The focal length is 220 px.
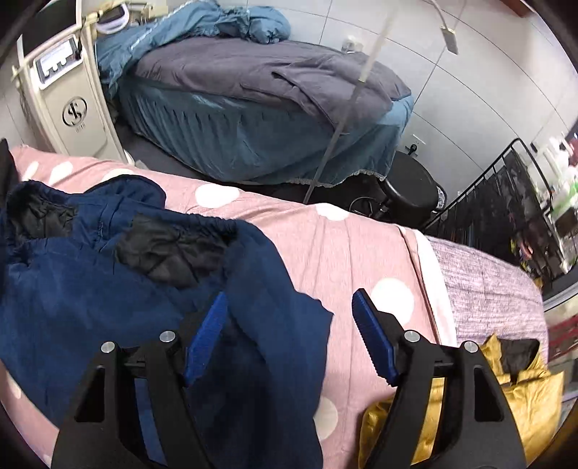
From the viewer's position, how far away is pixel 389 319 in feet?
0.269

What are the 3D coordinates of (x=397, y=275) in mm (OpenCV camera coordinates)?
(163, 61, 298)

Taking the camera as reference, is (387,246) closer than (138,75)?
Yes

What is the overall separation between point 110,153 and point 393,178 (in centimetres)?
138.4

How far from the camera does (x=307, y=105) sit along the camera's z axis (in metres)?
0.481

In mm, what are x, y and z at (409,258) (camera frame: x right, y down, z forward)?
(196, 38, 318)

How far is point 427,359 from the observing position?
5.6 cm

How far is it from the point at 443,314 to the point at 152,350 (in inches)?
14.31

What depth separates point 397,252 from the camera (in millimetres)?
321

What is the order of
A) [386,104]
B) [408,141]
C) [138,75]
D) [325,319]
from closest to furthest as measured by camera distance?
[325,319], [386,104], [138,75], [408,141]

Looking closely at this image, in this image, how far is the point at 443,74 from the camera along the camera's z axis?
62.7cm

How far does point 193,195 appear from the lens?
0.318 meters

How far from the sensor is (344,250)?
309mm

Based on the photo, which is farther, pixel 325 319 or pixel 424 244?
pixel 424 244

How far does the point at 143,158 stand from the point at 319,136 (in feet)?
3.573

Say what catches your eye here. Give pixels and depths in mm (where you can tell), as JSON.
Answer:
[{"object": "pink spotted bedspread", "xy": [325, 245], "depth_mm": 308}, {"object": "beige machine", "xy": [68, 105]}, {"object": "gold garment", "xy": [530, 407]}, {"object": "black stool", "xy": [408, 188], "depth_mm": 775}, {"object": "black rack", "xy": [506, 201]}]

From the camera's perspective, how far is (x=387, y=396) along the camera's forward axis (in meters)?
0.202

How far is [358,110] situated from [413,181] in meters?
0.491
